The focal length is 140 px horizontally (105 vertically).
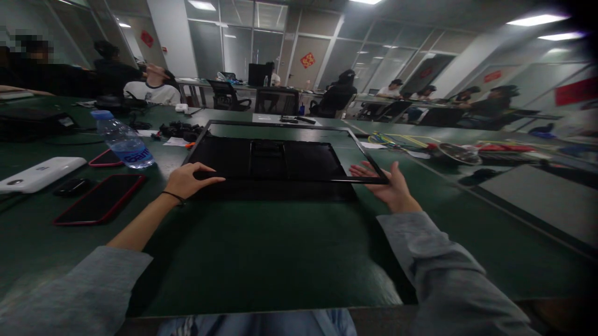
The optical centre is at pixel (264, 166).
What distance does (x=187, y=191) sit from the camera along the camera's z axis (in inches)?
11.29

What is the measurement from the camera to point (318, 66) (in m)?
5.002

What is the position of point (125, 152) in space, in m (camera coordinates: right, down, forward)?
(-0.390, -0.054, 0.406)

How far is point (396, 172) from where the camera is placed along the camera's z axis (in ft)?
1.109

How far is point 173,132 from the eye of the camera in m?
0.649

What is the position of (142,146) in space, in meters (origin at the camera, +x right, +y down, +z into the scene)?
(-0.349, -0.081, 0.416)

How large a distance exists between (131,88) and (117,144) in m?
1.737

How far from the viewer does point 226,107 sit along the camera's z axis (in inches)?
98.27

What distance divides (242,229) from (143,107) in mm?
1271

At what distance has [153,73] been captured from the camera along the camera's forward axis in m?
1.395

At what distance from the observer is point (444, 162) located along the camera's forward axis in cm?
66.6

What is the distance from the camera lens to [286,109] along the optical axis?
14.811 ft

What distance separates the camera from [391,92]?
4.111m

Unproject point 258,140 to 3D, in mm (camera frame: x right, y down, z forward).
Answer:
(-19, -128, 525)
